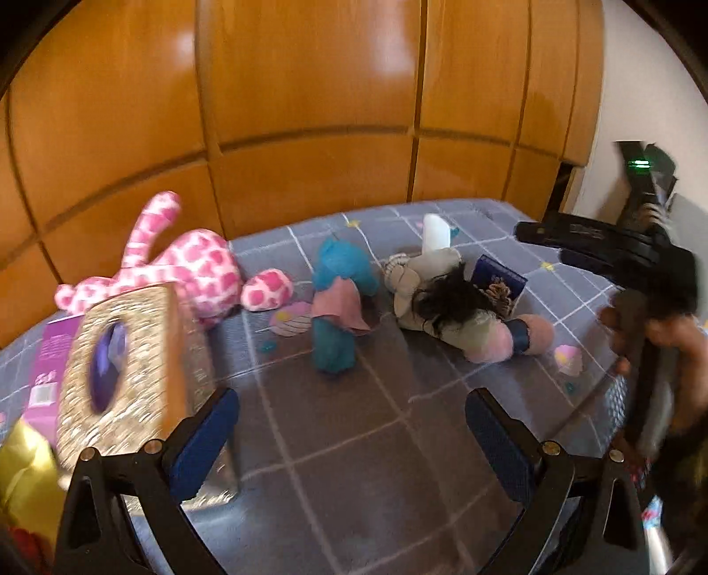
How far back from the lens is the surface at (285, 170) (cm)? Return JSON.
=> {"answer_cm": 41.1}
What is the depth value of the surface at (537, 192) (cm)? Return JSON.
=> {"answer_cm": 73.5}
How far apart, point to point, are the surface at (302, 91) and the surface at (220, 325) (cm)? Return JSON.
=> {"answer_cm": 37.1}
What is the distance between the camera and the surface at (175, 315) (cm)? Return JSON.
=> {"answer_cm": 17.1}
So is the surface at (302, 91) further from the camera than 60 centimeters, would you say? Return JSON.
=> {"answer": false}
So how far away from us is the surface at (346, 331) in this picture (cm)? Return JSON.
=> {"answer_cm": 25.9}
